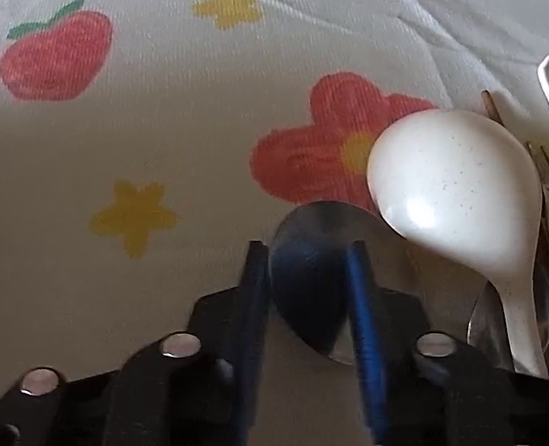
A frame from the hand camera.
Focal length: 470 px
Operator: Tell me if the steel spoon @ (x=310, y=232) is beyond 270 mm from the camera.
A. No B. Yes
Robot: A. No
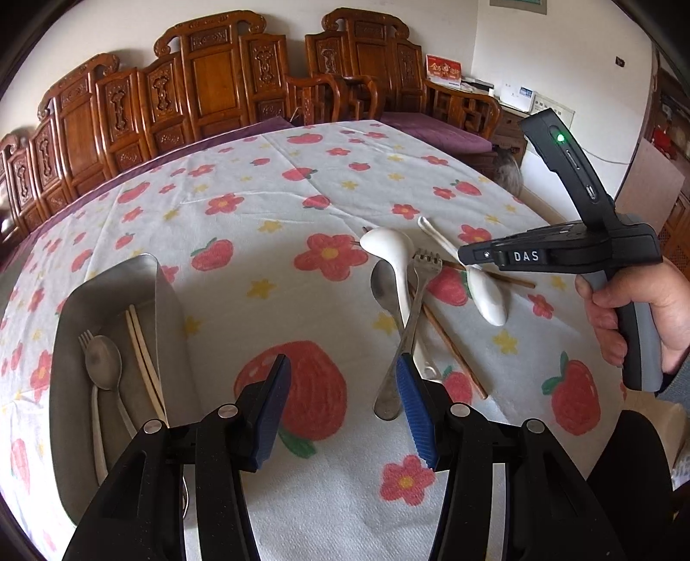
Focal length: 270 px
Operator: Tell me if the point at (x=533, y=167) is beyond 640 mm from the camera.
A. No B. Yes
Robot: B. Yes
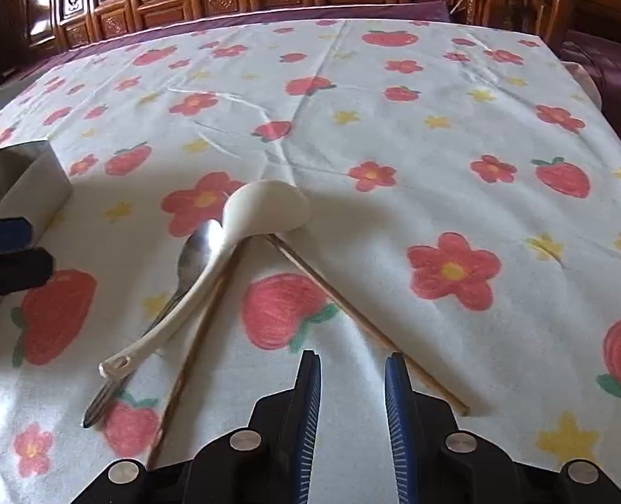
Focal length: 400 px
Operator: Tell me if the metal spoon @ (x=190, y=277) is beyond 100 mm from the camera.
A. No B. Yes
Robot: B. Yes
